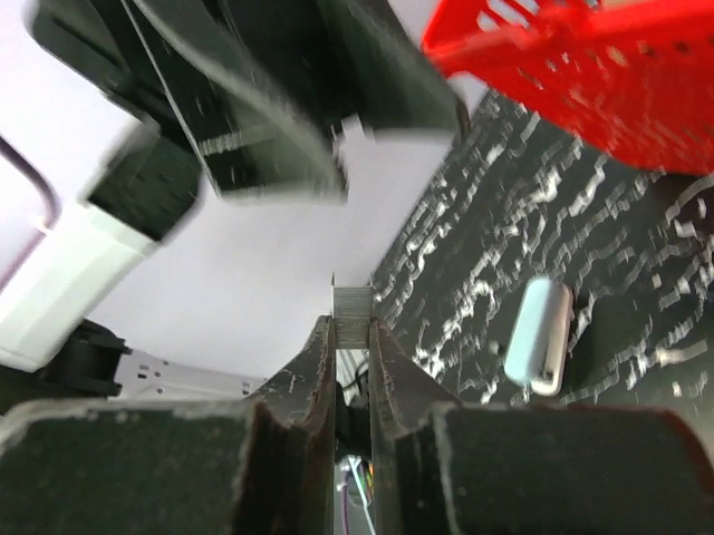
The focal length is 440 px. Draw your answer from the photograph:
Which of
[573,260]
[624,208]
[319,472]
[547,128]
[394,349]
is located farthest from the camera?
[547,128]

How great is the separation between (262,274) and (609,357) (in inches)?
22.00

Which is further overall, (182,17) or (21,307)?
(21,307)

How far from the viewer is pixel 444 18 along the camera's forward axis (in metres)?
0.327

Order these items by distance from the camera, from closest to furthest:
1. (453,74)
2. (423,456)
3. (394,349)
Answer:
(423,456) → (394,349) → (453,74)

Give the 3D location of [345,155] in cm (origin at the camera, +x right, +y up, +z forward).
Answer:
(-2.6, 18.8, 70.2)

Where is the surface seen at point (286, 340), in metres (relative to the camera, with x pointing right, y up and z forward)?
(-0.147, -0.134, 0.856)

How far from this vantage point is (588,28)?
201 millimetres

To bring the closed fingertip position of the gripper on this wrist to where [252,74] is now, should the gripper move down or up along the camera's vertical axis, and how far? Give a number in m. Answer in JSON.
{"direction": "up", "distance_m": 0.085}

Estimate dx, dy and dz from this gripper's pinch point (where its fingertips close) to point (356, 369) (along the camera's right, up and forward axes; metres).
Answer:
(-0.006, -0.136, 0.549)

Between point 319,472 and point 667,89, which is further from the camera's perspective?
point 667,89

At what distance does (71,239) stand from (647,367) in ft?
1.440

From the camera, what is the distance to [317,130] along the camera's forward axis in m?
0.133

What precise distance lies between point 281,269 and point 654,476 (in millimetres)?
762

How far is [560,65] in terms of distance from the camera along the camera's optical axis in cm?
25.7

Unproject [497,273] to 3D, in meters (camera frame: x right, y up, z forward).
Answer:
(0.162, -0.002, 0.523)

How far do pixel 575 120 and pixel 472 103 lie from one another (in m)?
0.381

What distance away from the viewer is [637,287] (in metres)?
0.377

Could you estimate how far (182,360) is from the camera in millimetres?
812

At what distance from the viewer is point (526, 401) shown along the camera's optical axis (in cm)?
43.0

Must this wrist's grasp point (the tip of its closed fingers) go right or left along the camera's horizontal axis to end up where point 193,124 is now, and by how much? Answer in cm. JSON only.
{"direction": "left", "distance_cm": 6.4}

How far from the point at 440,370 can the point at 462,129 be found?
0.439m

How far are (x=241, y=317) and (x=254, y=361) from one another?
0.363ft

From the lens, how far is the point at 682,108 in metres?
0.259

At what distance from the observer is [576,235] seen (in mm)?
447

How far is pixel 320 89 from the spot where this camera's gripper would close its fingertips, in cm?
11.5

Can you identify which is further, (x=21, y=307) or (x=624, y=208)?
(x=624, y=208)
